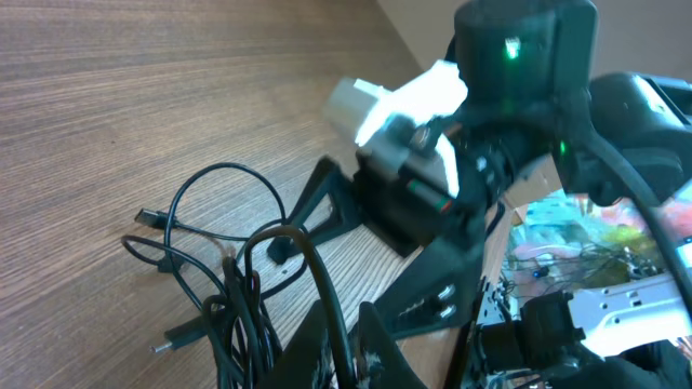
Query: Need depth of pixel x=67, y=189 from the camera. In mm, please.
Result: Maybe 254 mm.
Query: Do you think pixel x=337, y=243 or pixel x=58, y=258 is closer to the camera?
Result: Pixel x=58, y=258 is closest.
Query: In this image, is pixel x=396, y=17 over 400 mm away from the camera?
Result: Yes
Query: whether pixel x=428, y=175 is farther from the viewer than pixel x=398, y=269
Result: No
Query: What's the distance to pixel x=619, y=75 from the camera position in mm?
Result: The camera is 230 mm from pixel x=619, y=75.
